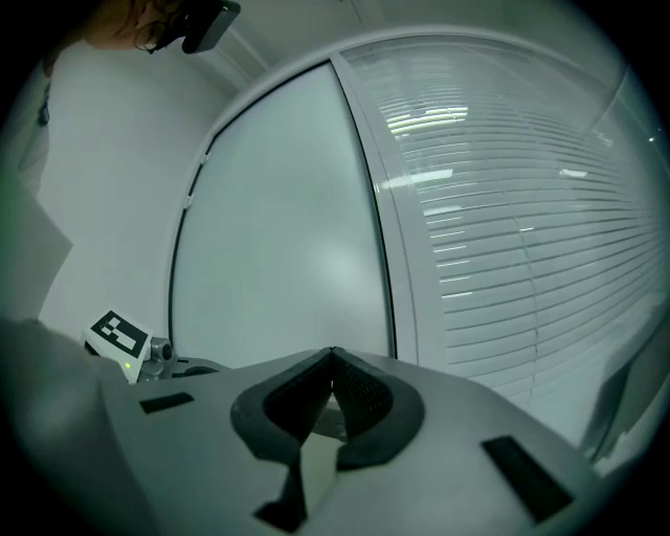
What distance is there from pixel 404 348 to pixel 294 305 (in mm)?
190

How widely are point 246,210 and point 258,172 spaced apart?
0.13 m

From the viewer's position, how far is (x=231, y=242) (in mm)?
379

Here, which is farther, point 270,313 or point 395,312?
point 270,313

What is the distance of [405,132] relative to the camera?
0.735 ft

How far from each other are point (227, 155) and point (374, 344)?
0.88 metres

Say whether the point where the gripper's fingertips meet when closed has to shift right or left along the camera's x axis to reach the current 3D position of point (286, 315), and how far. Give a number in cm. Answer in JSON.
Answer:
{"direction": "left", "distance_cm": 8.1}

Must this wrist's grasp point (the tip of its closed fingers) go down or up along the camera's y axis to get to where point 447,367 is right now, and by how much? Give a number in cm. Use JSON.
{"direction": "down", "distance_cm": 6.9}

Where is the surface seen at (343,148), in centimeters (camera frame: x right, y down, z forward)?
(2.0, -25.8, 28.9)

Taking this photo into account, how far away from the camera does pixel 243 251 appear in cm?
35.2

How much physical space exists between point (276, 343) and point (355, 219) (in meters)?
0.27

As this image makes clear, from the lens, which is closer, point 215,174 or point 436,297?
point 436,297

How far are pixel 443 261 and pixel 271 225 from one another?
1.069 ft

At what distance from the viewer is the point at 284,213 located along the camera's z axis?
319 mm

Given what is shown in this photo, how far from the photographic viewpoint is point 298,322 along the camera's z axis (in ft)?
0.87

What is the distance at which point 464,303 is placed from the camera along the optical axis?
0.533ft

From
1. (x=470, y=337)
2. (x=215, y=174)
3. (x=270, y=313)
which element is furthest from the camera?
(x=215, y=174)

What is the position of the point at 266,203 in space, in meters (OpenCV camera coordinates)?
(-0.164, -0.157, 0.349)

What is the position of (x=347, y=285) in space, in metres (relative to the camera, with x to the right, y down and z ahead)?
(0.019, 0.026, 0.243)

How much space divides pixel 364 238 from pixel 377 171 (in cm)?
10.8

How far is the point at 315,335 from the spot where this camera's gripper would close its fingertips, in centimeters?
15.6

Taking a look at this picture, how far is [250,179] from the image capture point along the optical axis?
40.2 centimetres

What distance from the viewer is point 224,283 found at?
0.37m

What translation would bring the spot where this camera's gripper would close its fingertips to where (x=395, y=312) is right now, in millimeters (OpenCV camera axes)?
(78, -2, 68)

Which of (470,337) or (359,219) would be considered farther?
(359,219)

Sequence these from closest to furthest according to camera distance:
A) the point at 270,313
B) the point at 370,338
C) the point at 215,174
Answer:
the point at 370,338
the point at 270,313
the point at 215,174

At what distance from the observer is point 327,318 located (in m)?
0.25
